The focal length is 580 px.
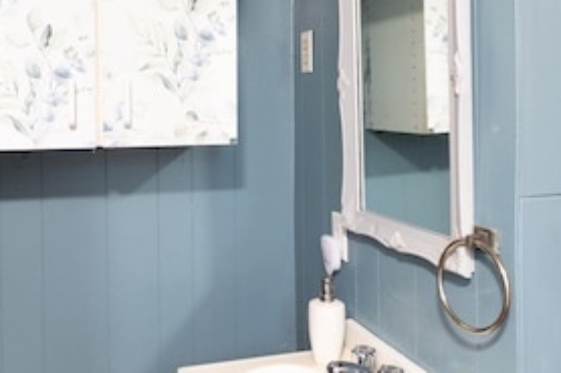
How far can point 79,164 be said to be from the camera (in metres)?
1.60

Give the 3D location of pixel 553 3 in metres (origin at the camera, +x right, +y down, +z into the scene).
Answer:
(0.45, -0.31, 0.96)

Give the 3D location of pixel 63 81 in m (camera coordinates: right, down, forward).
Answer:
(-0.47, -0.23, 1.20)

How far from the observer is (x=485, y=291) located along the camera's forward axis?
1045 millimetres

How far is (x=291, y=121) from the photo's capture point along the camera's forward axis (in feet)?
5.96

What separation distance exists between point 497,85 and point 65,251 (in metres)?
1.20

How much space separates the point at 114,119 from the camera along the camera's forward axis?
49.1 inches

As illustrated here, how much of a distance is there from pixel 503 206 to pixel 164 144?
71cm

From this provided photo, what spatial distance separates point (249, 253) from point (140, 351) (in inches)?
16.9

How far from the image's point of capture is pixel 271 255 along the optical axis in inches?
72.4

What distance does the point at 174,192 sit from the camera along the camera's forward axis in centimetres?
170

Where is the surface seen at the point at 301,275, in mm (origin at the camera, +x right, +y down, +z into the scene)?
(59, 268, 1815)

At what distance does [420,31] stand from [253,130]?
2.38 feet

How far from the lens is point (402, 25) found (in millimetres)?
1226

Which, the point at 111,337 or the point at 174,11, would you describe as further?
the point at 111,337

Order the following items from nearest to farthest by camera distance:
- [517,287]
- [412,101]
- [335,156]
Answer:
[517,287]
[412,101]
[335,156]

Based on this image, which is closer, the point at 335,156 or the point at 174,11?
the point at 174,11

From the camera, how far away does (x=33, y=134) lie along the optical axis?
3.89ft

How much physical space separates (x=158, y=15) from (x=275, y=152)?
26.6 inches

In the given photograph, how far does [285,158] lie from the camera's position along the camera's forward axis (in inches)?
71.8

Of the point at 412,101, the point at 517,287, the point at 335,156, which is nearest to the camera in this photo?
the point at 517,287

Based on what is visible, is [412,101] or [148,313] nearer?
[412,101]

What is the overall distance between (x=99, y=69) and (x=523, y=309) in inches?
37.1
